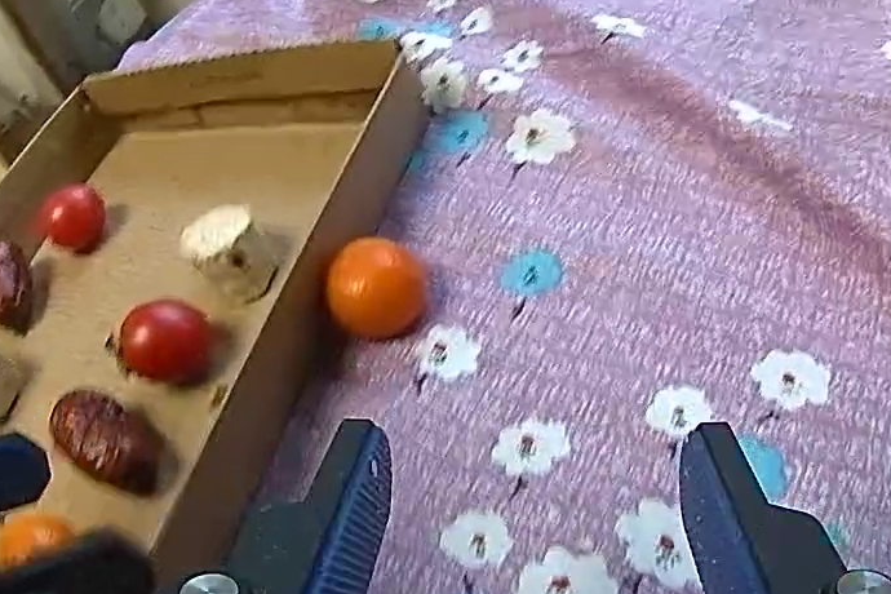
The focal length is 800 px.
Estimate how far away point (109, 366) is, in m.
0.27
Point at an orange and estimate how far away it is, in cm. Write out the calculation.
Location: (376, 287)
Edge pixels: (324, 287), (426, 287)
Apparent span = 426 − 324 = 102 px
Real span ≈ 3.2 cm
Distance from the camera = focal length × real span / apparent span = 800 × 3.2 / 102 = 25.1 cm
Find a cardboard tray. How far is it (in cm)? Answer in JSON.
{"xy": [304, 136], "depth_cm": 33.7}
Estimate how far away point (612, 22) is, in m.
0.32
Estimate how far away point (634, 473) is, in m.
0.20
